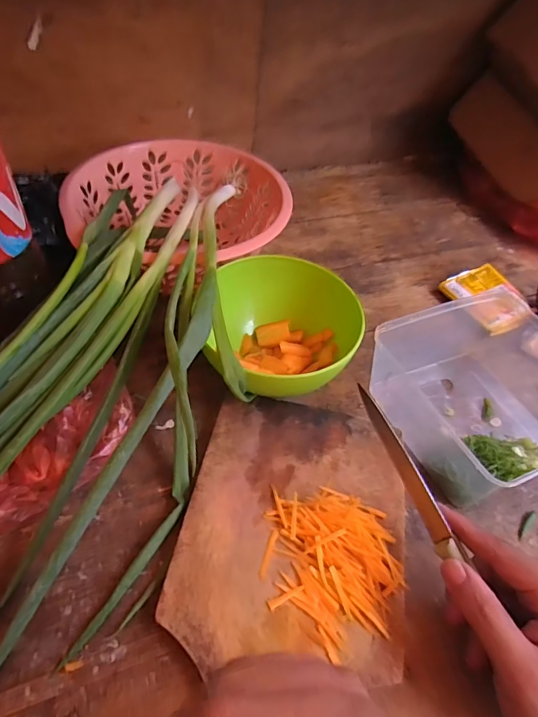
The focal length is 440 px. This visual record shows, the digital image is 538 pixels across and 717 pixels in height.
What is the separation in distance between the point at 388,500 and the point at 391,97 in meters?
0.626

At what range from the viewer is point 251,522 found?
0.333 m

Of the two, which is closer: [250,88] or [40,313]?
[40,313]

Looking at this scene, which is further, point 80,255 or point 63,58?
point 63,58

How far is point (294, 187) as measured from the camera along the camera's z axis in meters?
0.684

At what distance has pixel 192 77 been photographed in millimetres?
560

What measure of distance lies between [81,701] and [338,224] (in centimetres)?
58.2

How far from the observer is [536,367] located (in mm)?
476

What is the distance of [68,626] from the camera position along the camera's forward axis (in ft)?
0.958

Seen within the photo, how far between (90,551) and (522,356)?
456 mm

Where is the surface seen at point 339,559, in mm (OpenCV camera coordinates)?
(50, 141, 313)

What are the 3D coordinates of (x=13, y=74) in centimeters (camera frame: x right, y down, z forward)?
(-28.5, -31.6, 48.7)

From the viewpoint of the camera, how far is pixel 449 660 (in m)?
0.300

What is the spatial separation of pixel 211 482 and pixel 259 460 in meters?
0.042

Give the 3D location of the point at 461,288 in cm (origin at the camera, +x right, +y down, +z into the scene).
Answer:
(23.1, -8.4, 53.5)

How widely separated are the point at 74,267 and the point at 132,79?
0.316 metres

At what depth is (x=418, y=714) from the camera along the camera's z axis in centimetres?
27.9

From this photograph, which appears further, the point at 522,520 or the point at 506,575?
the point at 522,520

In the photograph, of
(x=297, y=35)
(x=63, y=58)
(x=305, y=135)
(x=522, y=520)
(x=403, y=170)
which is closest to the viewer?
(x=522, y=520)

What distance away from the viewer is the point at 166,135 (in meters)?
0.606

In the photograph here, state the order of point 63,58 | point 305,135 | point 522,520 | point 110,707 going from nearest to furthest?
point 110,707 < point 522,520 < point 63,58 < point 305,135

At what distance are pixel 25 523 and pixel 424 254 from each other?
1.802 feet

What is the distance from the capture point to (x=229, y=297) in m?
0.451
